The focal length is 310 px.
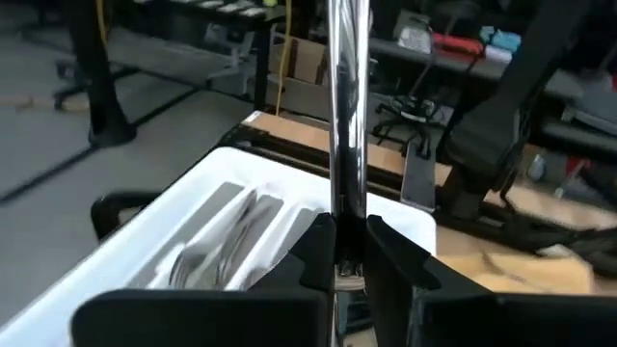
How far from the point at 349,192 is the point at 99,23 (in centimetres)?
206.8

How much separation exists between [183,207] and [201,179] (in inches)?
1.72

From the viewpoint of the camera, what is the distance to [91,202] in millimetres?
1485

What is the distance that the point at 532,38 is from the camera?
325mm

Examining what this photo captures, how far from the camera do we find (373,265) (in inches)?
3.30

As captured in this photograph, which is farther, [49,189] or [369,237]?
[49,189]

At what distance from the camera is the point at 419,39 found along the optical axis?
2.425 feet

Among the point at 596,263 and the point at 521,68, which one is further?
the point at 596,263

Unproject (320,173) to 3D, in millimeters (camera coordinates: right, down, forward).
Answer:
(15, -6, 493)

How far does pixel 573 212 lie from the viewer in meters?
0.524

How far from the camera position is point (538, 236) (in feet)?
1.401

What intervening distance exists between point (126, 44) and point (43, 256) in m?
2.820

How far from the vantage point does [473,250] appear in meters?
0.421

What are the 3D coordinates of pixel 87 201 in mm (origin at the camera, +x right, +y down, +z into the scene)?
(-1078, 120, 1488)

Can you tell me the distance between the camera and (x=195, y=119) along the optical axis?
7.455 feet

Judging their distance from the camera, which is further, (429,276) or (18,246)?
(18,246)

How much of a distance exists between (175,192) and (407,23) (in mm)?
702

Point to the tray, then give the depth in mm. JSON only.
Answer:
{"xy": [193, 222], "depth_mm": 378}
